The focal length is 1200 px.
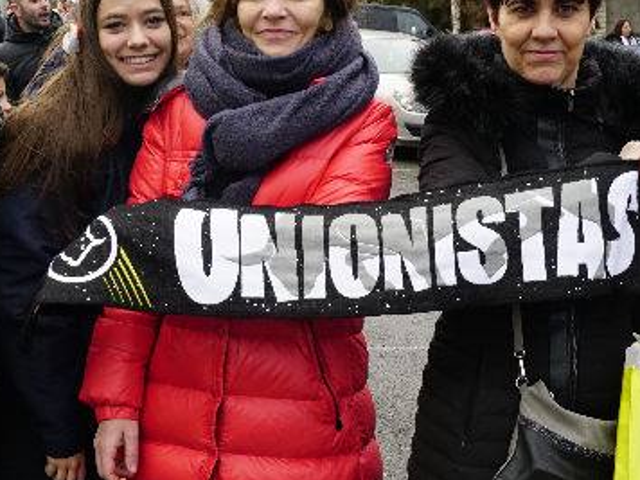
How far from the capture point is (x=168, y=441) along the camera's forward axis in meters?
2.43

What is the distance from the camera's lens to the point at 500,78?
2.37 m

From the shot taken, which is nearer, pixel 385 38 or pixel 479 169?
pixel 479 169

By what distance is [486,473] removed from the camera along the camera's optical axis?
237cm

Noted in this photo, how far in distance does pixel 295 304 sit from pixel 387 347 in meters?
4.71

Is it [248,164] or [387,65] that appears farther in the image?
[387,65]

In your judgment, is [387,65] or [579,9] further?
[387,65]

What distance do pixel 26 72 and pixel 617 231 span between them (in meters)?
4.39

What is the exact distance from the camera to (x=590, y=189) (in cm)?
231

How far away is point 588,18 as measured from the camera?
2401 mm

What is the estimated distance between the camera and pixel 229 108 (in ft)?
7.90

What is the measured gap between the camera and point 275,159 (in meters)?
2.40

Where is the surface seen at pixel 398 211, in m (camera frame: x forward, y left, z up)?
(2.35, -0.15, 0.06)

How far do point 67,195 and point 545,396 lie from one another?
107 centimetres

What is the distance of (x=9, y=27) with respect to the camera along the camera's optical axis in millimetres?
7118

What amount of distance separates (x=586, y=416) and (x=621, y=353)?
6.1 inches

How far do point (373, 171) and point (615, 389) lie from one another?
0.64 m

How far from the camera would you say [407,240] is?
233 cm

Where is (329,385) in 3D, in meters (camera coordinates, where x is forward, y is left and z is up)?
(2.42, -0.02, -0.29)

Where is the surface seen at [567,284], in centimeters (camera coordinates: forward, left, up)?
(232, -47, -9)

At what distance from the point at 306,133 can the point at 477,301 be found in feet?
1.54
